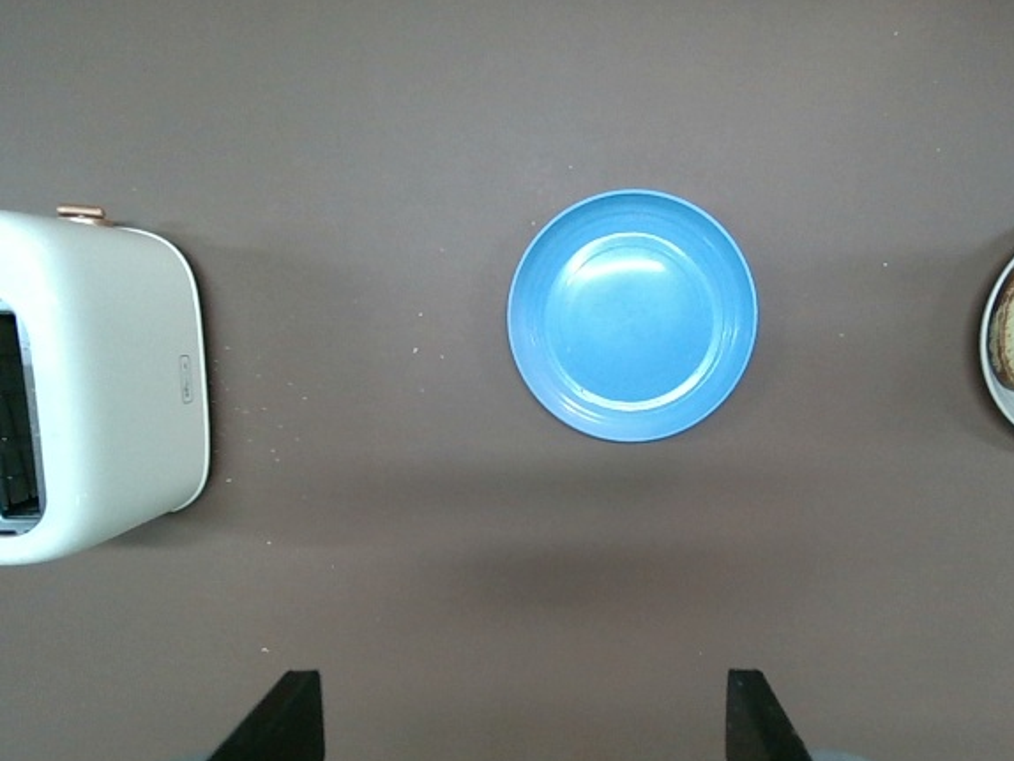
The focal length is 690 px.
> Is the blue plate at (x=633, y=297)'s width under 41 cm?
yep
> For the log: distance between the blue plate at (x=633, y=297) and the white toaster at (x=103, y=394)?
38.4 cm
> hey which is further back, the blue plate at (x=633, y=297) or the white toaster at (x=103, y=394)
the blue plate
